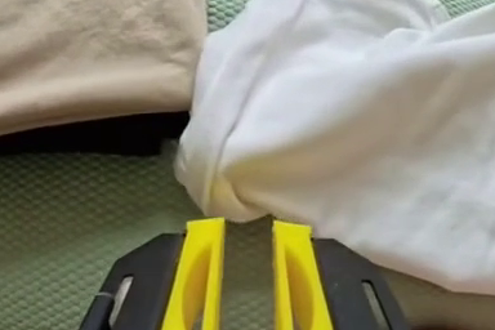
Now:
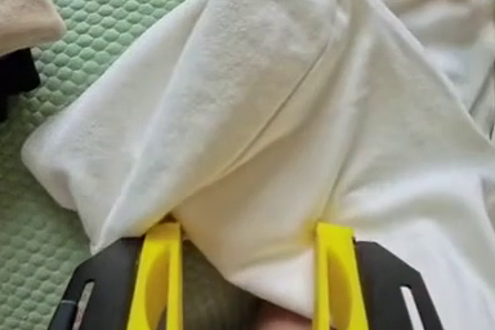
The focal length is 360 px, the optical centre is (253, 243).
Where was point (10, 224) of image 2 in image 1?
[139, 232]
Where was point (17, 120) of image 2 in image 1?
[166, 159]
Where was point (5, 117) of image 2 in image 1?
[158, 154]
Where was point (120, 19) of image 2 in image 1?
hidden
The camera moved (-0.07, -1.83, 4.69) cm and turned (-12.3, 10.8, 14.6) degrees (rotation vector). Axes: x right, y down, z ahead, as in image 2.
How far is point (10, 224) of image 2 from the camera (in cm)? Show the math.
Same point in image 1: (139, 232)
Lens distortion: too large to triangulate
Estimated depth ≈ 14.1 cm
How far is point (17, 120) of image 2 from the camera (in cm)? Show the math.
Same point in image 1: (166, 159)
Lens distortion: too large to triangulate
Estimated depth ≈ 13.7 cm
